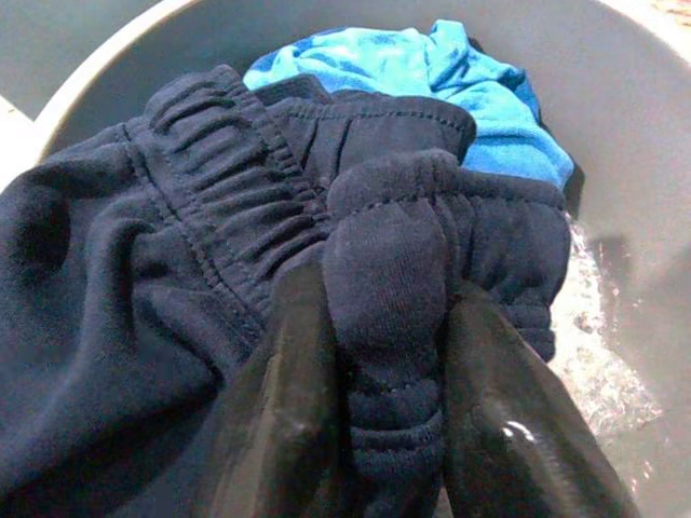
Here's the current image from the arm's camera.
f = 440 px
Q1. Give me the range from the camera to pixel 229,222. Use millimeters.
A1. 116 millimeters

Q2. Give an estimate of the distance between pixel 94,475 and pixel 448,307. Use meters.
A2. 0.080 meters

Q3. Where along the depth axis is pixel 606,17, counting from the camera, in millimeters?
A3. 203 millimeters

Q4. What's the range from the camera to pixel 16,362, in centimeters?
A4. 9.5 centimeters

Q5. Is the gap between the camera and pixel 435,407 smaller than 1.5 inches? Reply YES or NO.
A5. NO

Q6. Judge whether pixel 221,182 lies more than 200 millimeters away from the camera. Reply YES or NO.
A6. NO

